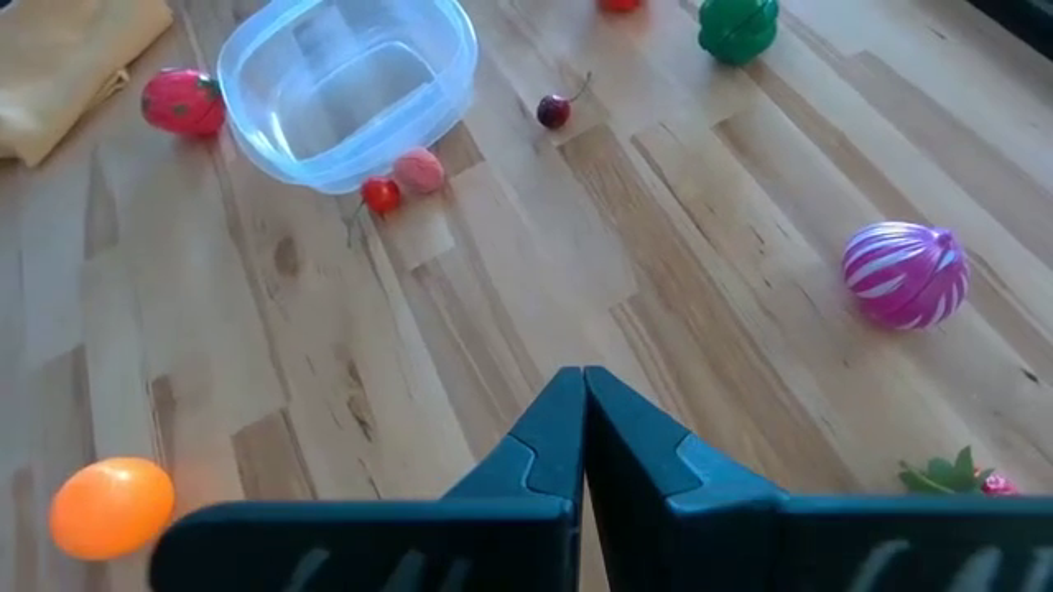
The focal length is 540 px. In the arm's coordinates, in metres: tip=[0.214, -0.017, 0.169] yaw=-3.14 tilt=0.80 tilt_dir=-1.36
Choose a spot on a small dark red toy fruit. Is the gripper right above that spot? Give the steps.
Small dark red toy fruit: pixel (185, 109)
Where the gripper would land: (629, 477)
Offset right in the picture ≈ -0.316 m
Offset up in the picture ≈ 0.270 m
Picture right, in the arm's axes = (cos(yaw), sin(yaw)) = (cos(-3.14), sin(-3.14)) = (-1.000, -0.002)
Picture up, in the arm's axes = (-sin(yaw), cos(yaw)) = (0.002, -1.000)
Move = offset right × picture right + offset up × picture up = -0.316 × (-1.000, -0.002) + 0.270 × (0.002, -1.000) = (0.317, -0.269) m
New position = tip + move = (0.214, -0.017) + (0.317, -0.269) = (0.531, -0.286) m
Length of the move = √(0.317² + (-0.269)²) = 0.416 m
Lined up (within 0.02 m)? 0.416 ≥ 0.02, so no
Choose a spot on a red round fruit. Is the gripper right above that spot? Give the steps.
Red round fruit: pixel (382, 196)
Where the gripper would land: (629, 477)
Offset right in the picture ≈ -0.152 m
Offset up in the picture ≈ 0.182 m
Picture right, in the arm's axes = (cos(yaw), sin(yaw)) = (cos(-3.14), sin(-3.14)) = (-1.000, -0.002)
Picture up, in the arm's axes = (-sin(yaw), cos(yaw)) = (0.002, -1.000)
Move = offset right × picture right + offset up × picture up = -0.152 × (-1.000, -0.002) + 0.182 × (0.002, -1.000) = (0.152, -0.182) m
New position = tip + move = (0.214, -0.017) + (0.152, -0.182) = (0.366, -0.199) m
Length of the move = √(0.152² + (-0.182)²) = 0.237 m
Lined up (within 0.02 m)? 0.237 ≥ 0.02, so no
